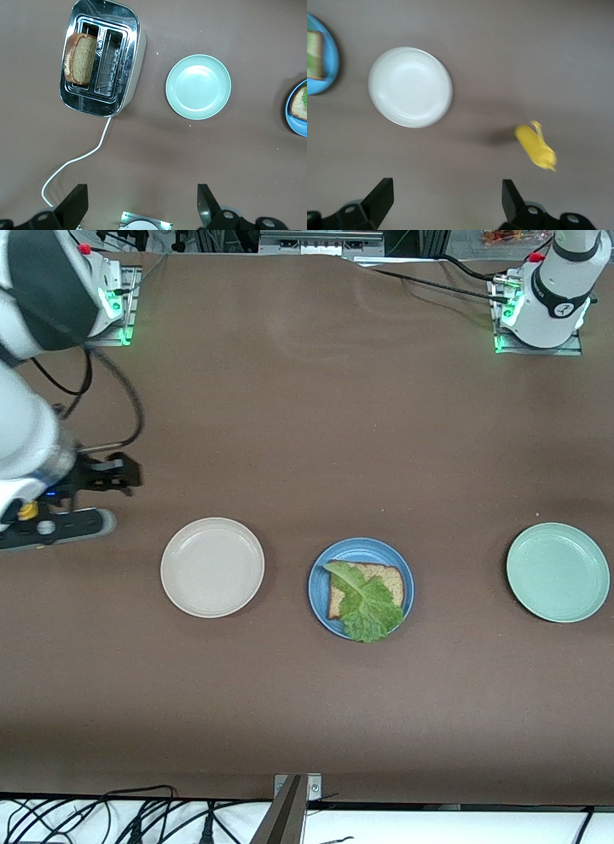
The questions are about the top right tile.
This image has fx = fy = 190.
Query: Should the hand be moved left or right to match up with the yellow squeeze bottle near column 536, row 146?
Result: Right
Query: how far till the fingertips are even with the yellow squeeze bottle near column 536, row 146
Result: Roughly 237 mm
